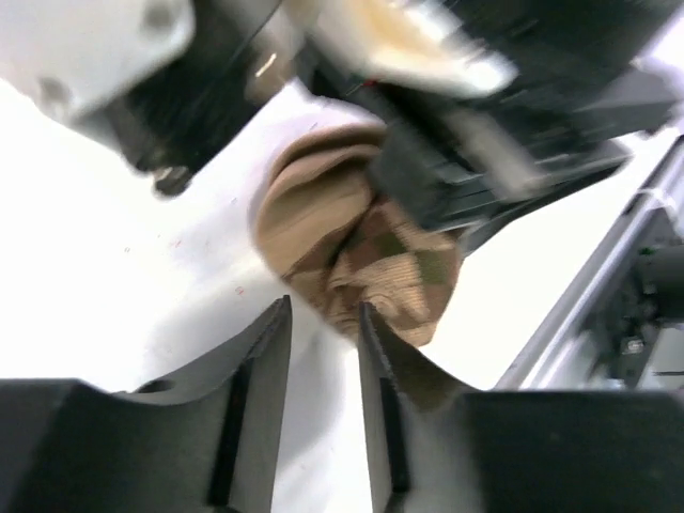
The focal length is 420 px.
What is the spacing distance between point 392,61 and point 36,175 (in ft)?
0.425

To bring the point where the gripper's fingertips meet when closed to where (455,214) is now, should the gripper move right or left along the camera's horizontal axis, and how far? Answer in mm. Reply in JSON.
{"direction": "right", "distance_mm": 31}

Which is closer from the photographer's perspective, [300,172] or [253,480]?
[253,480]

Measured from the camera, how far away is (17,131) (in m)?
0.134

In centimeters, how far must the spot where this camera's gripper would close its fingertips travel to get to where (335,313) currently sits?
2.6

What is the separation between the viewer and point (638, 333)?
32.2cm

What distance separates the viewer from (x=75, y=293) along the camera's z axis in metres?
0.136

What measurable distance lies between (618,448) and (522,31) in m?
0.083

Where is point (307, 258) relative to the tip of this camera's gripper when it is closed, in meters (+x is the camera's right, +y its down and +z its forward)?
(-0.008, -0.018, 0.025)

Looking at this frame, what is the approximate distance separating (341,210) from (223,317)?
0.215 feet

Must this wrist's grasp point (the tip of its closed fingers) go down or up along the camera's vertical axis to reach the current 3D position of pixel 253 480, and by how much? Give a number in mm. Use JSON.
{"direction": "down", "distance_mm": 29}

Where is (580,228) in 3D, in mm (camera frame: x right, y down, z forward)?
(190, -24, 327)

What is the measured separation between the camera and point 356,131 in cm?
18.0

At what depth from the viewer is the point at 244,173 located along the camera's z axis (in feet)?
0.578

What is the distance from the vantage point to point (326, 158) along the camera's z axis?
0.556 ft

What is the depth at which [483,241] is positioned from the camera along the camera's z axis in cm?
18.5

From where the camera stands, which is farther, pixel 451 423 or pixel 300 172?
pixel 300 172

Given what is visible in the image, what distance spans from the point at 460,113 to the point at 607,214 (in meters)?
0.350

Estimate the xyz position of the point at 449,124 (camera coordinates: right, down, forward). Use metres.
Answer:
(0.021, -0.026, 0.079)

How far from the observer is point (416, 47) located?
2.52 inches

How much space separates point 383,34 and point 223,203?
0.122 meters

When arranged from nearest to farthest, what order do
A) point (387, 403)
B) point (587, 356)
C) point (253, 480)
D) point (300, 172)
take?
point (387, 403), point (253, 480), point (300, 172), point (587, 356)

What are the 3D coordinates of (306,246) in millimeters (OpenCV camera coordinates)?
(-14, -5, 174)

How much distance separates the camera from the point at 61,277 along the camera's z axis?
134 millimetres

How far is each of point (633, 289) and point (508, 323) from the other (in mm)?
150

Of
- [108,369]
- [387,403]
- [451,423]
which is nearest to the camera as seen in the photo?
[451,423]

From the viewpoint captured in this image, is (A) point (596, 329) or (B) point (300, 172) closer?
(B) point (300, 172)
